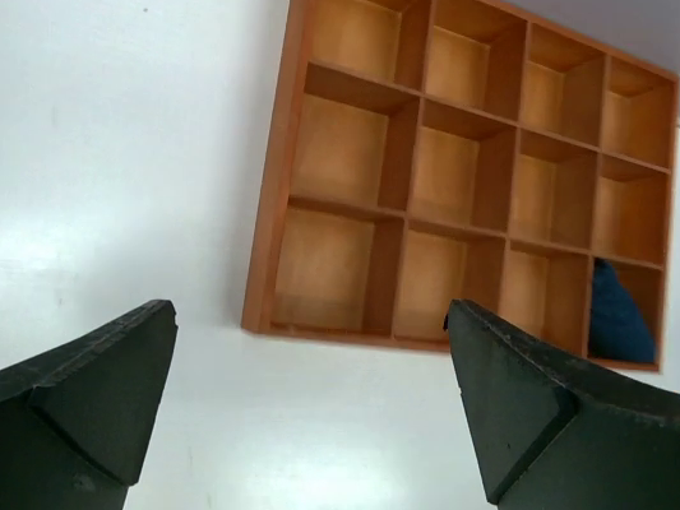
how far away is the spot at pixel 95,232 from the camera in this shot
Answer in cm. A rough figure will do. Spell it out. thirty centimetres
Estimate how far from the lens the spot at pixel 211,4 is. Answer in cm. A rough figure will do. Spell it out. thirty-three centimetres
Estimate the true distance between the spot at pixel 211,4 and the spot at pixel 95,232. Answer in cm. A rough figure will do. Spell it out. seventeen centimetres
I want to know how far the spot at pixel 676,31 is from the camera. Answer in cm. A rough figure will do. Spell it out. thirty-eight centimetres
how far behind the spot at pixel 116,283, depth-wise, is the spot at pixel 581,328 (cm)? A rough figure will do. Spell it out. nine centimetres
